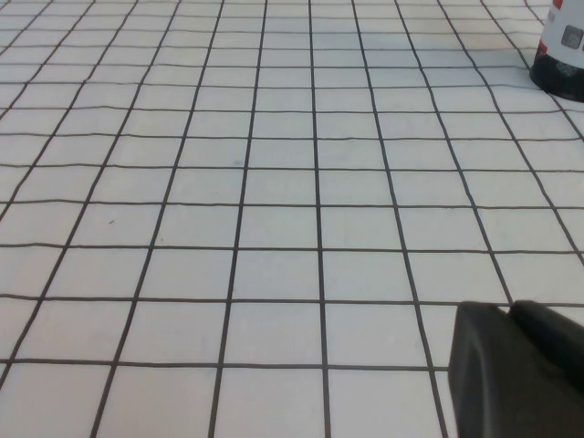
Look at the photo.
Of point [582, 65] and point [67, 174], point [582, 65] is higher.
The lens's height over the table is 22.1 cm.
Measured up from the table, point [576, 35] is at 5.0 cm.
